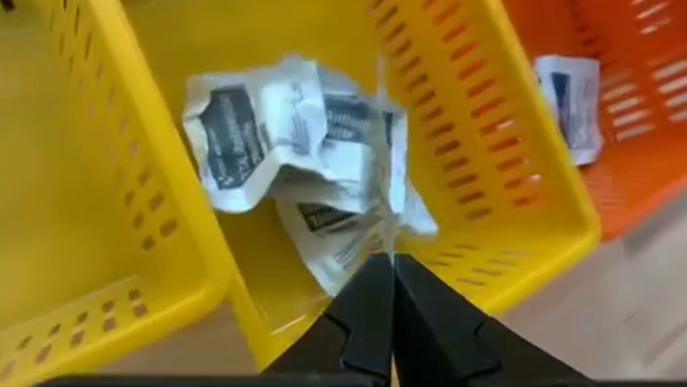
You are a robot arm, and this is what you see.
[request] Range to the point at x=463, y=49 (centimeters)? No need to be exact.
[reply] Approx. 17 centimeters
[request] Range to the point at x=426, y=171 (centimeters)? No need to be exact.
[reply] Approx. 19 centimeters
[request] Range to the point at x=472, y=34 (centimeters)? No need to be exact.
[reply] Approx. 16 centimeters
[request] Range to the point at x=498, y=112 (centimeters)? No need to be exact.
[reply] Approx. 16 centimeters
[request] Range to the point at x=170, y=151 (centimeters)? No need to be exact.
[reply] Approx. 10 centimeters
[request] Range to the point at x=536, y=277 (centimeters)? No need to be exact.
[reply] Approx. 14 centimeters
